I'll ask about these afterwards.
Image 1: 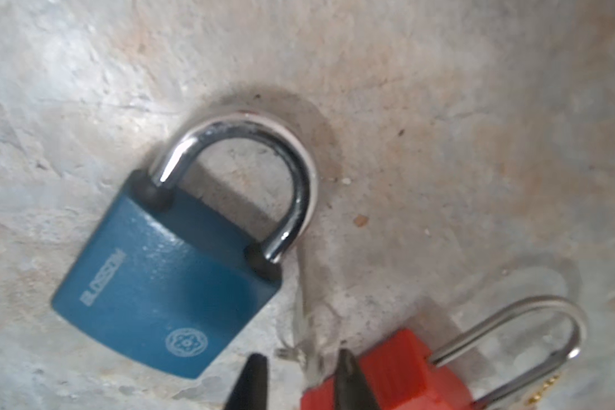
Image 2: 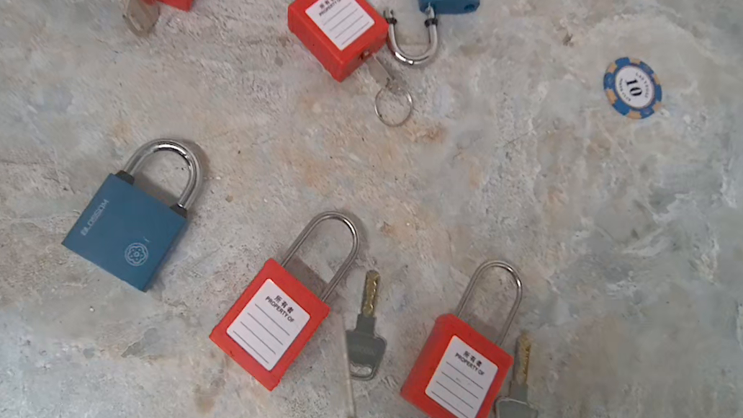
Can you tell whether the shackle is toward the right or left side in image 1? right
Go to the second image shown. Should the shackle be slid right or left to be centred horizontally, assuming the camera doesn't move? left
